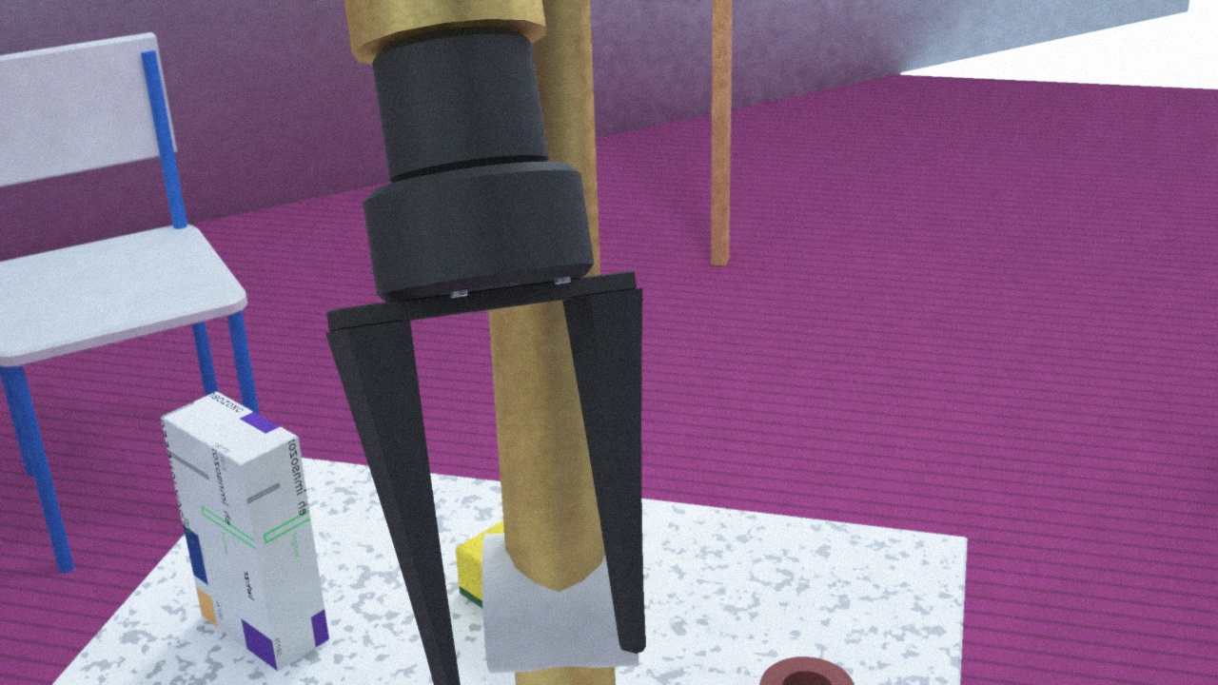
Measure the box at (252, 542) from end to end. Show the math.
Real span ≈ 18.6 cm
Edge pixels: (222, 394), (279, 669)
Span in pixels = √((279 - 222)² + (669 - 394)²) = 281 px
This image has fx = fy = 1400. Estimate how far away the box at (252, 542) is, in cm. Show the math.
Distance = focal length · real span / span in pixels = 1400 · 18.6 / 281 = 92.7 cm
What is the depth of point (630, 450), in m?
0.434
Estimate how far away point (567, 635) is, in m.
0.748
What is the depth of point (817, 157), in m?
4.359
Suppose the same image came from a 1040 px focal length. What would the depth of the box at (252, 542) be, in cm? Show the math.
Distance = focal length · real span / span in pixels = 1040 · 18.6 / 281 = 68.8 cm
